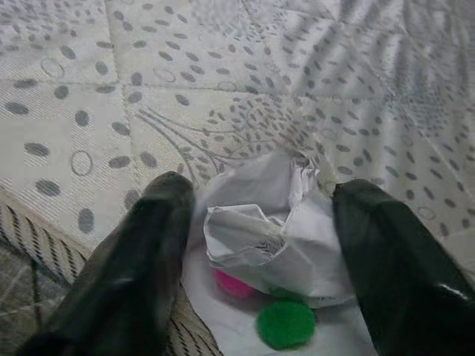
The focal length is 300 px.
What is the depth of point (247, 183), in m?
0.105
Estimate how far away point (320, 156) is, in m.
0.162
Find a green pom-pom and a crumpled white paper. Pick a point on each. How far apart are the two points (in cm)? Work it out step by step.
Green pom-pom: at (286, 323), depth ≈ 9.1 cm
Crumpled white paper: at (274, 231), depth ≈ 8.6 cm
Gap across the image ≈ 2.9 cm
Depth gap = 9.1 - 8.6 = 0.5 cm
Straight-line distance = √(gap across the image² + depth gap²) = √(2.9² + 0.5²) = 2.9 cm
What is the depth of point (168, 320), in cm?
7.9
